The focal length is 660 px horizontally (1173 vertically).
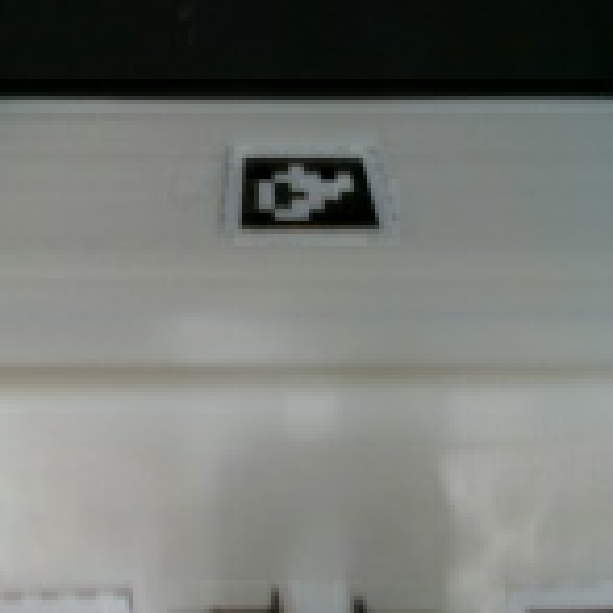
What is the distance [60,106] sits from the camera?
0.404 feet

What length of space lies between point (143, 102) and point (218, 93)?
0.047 ft

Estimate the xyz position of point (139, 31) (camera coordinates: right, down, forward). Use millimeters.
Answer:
(-32, -29, 123)

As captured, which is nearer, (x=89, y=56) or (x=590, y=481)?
(x=590, y=481)

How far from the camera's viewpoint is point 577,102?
0.130m

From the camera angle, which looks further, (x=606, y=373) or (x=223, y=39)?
(x=223, y=39)

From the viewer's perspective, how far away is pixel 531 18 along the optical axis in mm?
127

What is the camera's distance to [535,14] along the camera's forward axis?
127mm

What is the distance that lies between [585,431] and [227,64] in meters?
0.074

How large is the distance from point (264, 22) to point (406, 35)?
0.088 feet

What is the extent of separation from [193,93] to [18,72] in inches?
1.31

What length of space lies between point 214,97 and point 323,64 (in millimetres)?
21

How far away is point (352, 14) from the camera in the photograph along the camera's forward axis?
4.91 inches

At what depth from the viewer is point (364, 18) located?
0.410 feet

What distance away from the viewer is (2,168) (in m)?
0.087

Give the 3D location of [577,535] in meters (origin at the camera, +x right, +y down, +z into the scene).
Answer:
(0.035, 0.017, 0.087)

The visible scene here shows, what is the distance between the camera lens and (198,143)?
3.68 inches

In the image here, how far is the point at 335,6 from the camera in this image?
124mm

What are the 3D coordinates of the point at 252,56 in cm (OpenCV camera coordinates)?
(-1.0, -2.7, 12.5)

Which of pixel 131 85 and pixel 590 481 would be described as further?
pixel 131 85
